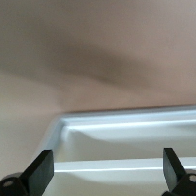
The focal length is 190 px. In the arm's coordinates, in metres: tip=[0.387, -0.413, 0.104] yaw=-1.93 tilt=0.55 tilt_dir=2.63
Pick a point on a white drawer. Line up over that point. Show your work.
White drawer: pixel (158, 139)
Spot straight below the gripper: (120, 79)
Error right in the picture ≈ 0.056 m
Error up in the picture ≈ -0.081 m
Picture right, in the arm's axes = (cos(yaw), sin(yaw)) = (cos(-1.93), sin(-1.93)) = (-0.352, -0.936)
Picture up, in the arm's axes = (-sin(yaw), cos(yaw)) = (0.936, -0.352)
Move = error right × picture right + error up × picture up = 0.056 × (-0.352, -0.936) + (-0.081) × (0.936, -0.352) = (-0.096, -0.024) m
Target = tip + move = (0.387, -0.413) + (-0.096, -0.024) = (0.291, -0.437) m
Distance to move = √((-0.096)² + (-0.024)²) = 0.099 m
Already lined up (within 0.02 m)? 0.099 ≥ 0.02, so no
